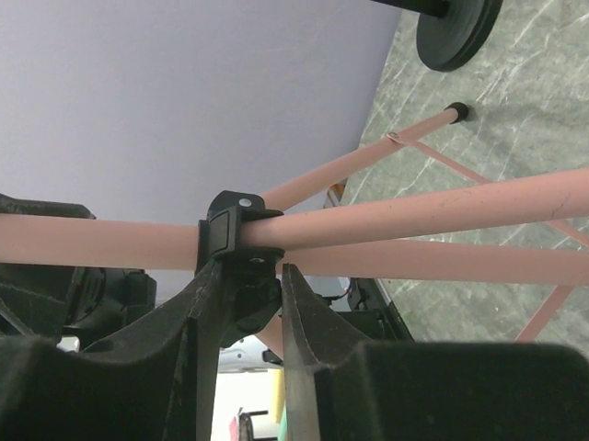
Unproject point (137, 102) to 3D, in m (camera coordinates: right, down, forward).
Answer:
(-0.229, -0.173, 0.567)

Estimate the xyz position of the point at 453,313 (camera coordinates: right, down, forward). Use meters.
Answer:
(0.157, 0.093, 0.405)

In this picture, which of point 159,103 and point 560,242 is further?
point 159,103

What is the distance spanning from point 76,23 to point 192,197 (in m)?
0.300

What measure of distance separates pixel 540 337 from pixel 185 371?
0.316 m

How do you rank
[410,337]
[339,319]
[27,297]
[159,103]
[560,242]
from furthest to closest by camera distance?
[159,103] > [410,337] > [560,242] > [27,297] > [339,319]

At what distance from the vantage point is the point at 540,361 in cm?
3.3

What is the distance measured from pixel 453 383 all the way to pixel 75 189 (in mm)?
697

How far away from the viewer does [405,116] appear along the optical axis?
0.511 meters

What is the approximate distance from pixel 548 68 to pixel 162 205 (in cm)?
55.7

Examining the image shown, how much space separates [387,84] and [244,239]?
479 mm

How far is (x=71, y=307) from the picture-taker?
0.205 metres

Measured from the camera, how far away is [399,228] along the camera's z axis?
0.140 m

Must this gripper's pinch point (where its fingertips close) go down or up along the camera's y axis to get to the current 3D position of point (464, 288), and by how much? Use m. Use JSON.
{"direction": "down", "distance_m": 0.047}

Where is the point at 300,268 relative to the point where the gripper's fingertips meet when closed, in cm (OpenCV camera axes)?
(1.7, 0.2, 1.6)

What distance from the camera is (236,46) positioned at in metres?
0.554

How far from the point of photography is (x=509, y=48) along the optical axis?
1.168 ft

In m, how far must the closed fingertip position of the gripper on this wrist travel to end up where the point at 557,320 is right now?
0.259

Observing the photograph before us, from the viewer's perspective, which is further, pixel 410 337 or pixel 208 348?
pixel 410 337

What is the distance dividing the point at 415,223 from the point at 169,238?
9.2cm

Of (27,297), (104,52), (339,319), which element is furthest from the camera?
(104,52)

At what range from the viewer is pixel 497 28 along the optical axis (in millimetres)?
371

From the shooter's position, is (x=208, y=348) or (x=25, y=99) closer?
(x=208, y=348)

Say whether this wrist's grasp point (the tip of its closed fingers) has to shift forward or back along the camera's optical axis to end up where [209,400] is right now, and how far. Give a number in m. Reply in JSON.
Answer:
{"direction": "back", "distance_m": 0.045}

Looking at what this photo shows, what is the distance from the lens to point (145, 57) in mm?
535

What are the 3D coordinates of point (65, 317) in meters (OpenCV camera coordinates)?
(-0.117, 0.050, 0.196)

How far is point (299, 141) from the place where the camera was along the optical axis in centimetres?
65.6
